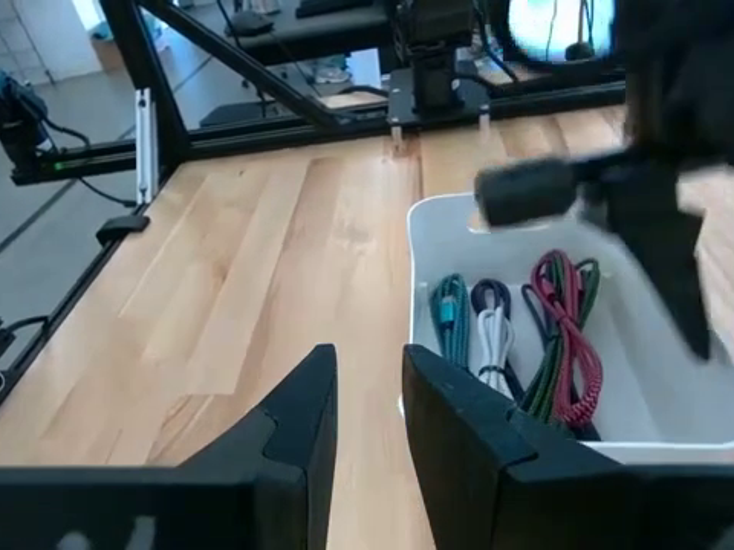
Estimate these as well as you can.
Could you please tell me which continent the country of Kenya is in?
Kenya is in Africa.
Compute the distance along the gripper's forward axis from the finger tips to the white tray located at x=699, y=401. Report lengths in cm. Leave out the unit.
9.5
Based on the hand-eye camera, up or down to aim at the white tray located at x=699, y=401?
down
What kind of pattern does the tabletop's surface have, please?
Wood grain in plank-like strips
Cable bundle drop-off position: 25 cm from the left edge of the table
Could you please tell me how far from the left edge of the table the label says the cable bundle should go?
The label says it should go 25 cm from the left edge of the table.
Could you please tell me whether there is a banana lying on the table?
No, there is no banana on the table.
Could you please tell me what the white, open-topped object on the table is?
It is a white plastic bin holding bundled cables.
